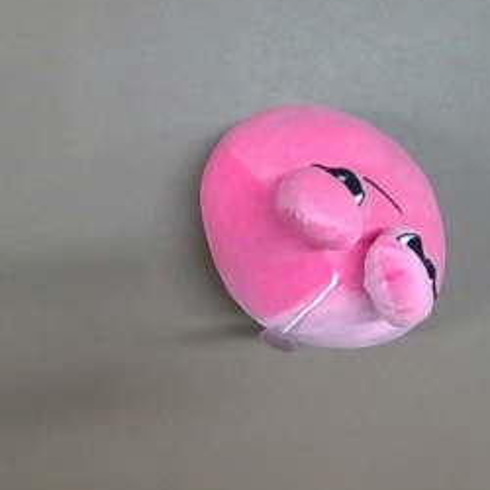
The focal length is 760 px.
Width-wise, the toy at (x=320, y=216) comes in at 15cm.
